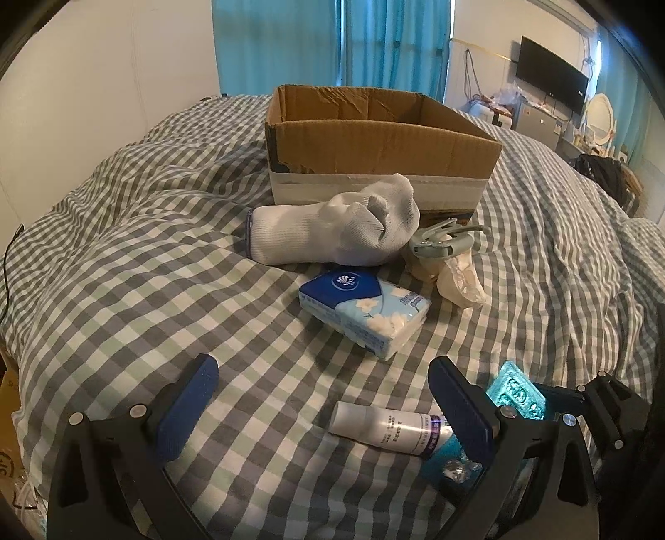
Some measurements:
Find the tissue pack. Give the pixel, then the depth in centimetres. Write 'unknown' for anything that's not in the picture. column 365, row 311, 14.1 cm
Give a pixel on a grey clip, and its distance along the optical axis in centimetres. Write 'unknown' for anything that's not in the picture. column 440, row 244, 14.2 cm
